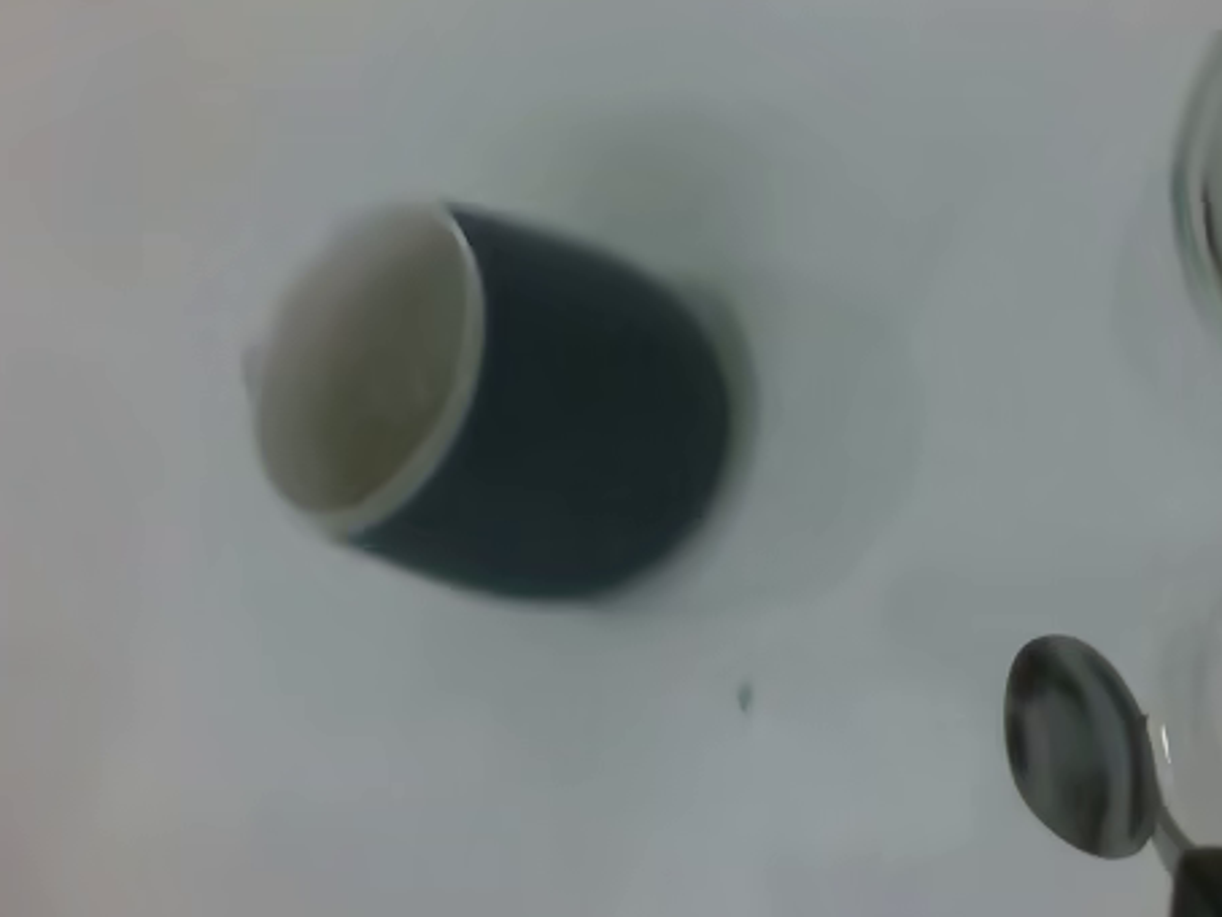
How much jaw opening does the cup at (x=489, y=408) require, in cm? Looks like 11.1cm.
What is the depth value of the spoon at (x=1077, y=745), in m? Roughly 0.199m from the viewpoint.
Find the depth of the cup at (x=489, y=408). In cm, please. I'd say 33.6cm.
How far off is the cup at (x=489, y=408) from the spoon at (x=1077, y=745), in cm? Best guess: 17.1cm.
